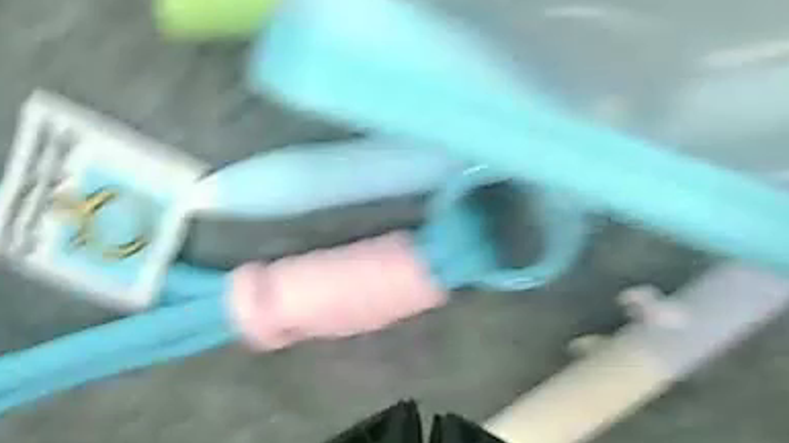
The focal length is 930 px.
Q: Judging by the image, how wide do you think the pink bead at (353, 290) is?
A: 0.016m
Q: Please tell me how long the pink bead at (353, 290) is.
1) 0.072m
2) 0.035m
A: 2
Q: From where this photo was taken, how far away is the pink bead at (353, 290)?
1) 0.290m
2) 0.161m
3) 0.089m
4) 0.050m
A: 2
